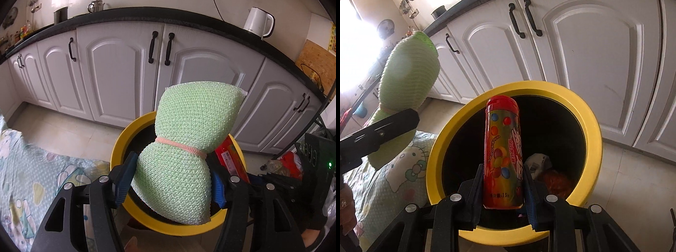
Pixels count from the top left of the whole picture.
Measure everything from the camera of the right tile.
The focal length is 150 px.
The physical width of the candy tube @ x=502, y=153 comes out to 2.7 centimeters.
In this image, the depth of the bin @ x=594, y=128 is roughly 15.5 centimeters.
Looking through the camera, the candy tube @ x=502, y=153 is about 10.3 centimeters away.
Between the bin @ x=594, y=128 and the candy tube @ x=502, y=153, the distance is 12.3 centimeters.
